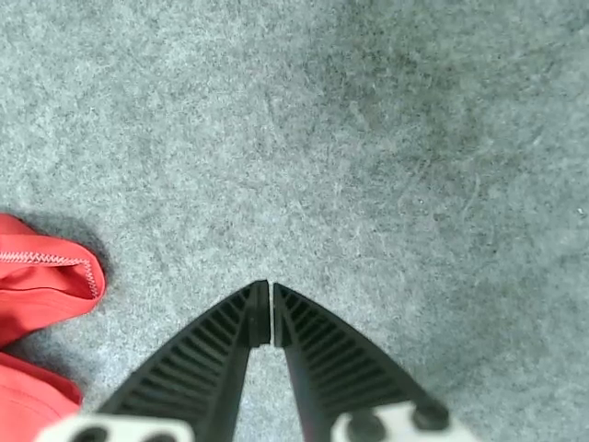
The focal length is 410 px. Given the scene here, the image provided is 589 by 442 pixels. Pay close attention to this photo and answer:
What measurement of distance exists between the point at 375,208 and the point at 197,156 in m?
0.103

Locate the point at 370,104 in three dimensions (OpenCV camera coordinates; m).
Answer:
(0.041, -0.062, 0.219)

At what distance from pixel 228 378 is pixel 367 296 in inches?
6.21

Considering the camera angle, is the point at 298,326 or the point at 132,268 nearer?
the point at 298,326

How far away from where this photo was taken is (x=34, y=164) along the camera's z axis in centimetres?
24.0

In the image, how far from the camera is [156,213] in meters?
0.239

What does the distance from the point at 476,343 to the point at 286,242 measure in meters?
0.122

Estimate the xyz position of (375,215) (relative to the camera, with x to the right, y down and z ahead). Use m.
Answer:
(0.046, -0.003, 0.229)

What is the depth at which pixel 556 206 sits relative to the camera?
0.723 ft

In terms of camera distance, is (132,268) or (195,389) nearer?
(195,389)

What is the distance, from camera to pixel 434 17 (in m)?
0.209

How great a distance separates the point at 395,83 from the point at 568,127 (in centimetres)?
9.1

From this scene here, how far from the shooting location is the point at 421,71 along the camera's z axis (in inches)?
8.42

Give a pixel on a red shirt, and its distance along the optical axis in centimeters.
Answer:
[42,277], 23.4 centimeters

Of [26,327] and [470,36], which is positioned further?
[26,327]

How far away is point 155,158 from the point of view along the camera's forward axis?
0.765 feet

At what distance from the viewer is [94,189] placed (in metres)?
0.240

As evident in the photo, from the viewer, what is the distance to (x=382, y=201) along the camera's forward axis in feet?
0.746
